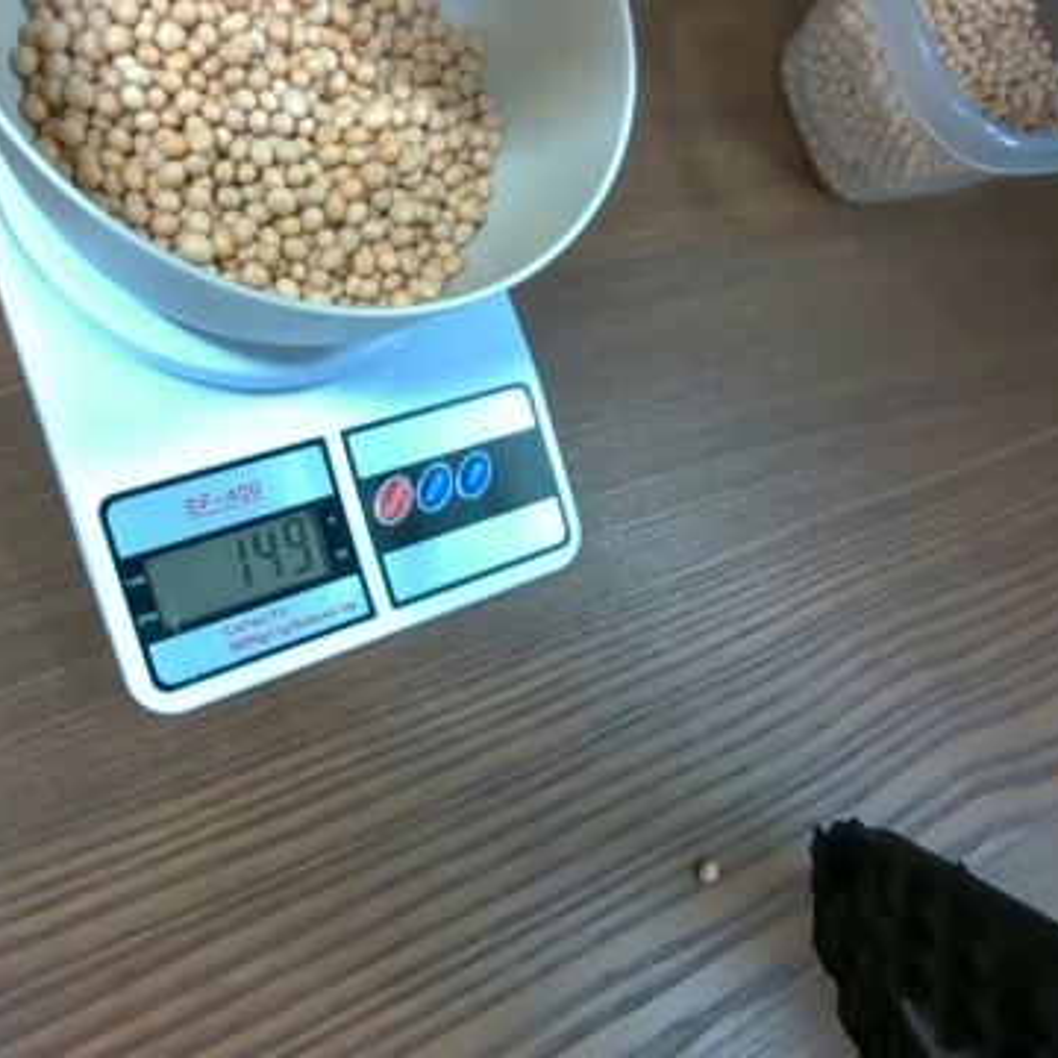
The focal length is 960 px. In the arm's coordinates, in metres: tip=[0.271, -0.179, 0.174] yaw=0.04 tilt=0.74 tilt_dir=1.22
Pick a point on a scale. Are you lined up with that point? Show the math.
Scale: at (318, 489)
Going straight down, the gripper lands at: (170, 786)
Gap right in the image ≈ 0.034 m
Gap up in the image ≈ 0.085 m
Image right, in the arm's axes = (cos(yaw), sin(yaw)) = (cos(0.04), sin(0.04)) = (0.999, 0.040)
Image up, in the arm's axes = (-sin(yaw), cos(yaw)) = (-0.040, 0.999)
Move = gap right * image right + gap up * image up = 0.034 * (0.999, 0.040) + 0.085 * (-0.040, 0.999) = (0.031, 0.086) m
Target = tip + move = (0.271, -0.179) + (0.031, 0.086) = (0.302, -0.093) m
Distance to move = sqrt(0.031^2 + 0.086^2) = 0.091 m
Lined up (within 0.02 m)? 0.091 >= 0.02, so no
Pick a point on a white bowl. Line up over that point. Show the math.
White bowl: at (559, 42)
Going straight down, the gripper lands at: (170, 786)
Gap right in the image ≈ 0.082 m
Gap up in the image ≈ 0.200 m
Image right, in the arm's axes = (cos(yaw), sin(yaw)) = (cos(0.04), sin(0.04)) = (0.999, 0.040)
Image up, in the arm's axes = (-sin(yaw), cos(yaw)) = (-0.040, 0.999)
Move = gap right * image right + gap up * image up = 0.082 * (0.999, 0.040) + 0.200 * (-0.040, 0.999) = (0.074, 0.203) m
Target = tip + move = (0.271, -0.179) + (0.074, 0.203) = (0.345, 0.024) m
Distance to move = sqrt(0.074^2 + 0.203^2) = 0.216 m
Lined up before the move (within 0.02 m)? 0.216 >= 0.02, so no
